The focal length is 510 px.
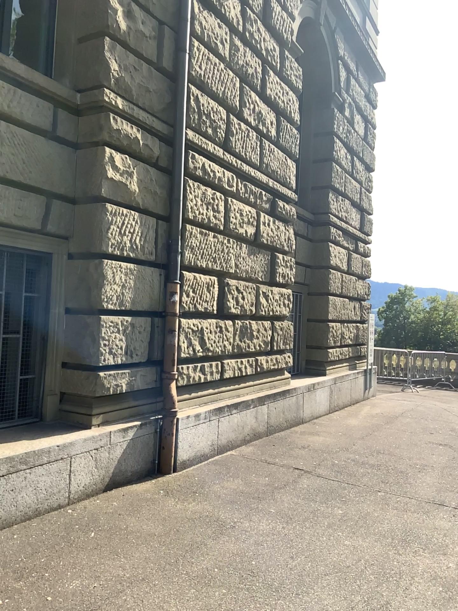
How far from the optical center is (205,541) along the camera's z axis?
3635 millimetres

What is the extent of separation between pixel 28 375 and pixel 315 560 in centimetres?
280

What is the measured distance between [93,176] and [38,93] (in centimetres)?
82

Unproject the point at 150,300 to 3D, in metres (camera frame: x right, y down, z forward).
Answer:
(-0.76, 0.02, 5.00)

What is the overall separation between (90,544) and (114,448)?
1143 mm

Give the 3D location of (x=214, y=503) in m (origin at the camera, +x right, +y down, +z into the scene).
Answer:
(-0.11, 1.74, 4.34)

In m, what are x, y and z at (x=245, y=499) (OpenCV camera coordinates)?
(0.16, 1.77, 4.52)

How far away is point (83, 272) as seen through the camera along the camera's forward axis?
4.68 metres

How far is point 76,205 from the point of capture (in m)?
4.67

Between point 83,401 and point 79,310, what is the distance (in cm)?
82

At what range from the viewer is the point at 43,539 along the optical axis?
3.44m

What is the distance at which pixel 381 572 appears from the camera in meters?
3.32

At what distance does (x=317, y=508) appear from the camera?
442cm

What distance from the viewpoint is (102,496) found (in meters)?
4.36

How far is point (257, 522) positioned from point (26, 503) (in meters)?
1.77

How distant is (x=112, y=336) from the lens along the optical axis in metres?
4.76

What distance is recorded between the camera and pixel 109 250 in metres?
4.73
